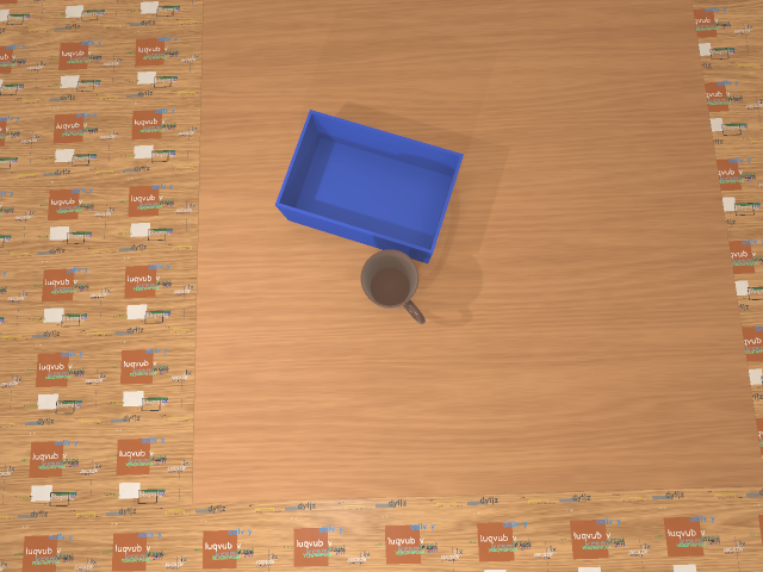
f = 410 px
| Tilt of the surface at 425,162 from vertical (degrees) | 1 |
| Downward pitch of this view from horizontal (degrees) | 82 |
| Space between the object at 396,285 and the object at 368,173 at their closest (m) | 0.016 |
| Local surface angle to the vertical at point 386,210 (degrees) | 90 |
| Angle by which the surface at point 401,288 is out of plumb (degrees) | 89 |
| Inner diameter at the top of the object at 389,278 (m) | 0.076 |
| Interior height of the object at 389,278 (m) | 0.099 |
